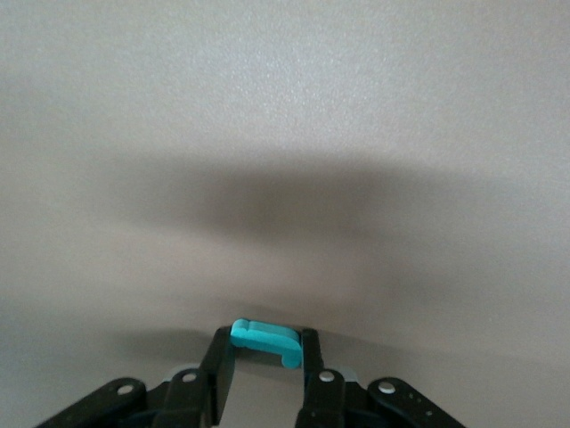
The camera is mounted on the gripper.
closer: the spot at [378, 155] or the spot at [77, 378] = the spot at [378, 155]
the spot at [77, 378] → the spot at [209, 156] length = 12.5cm
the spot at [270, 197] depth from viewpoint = 14.0cm
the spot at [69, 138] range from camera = 13.7cm
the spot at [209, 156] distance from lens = 13.7cm
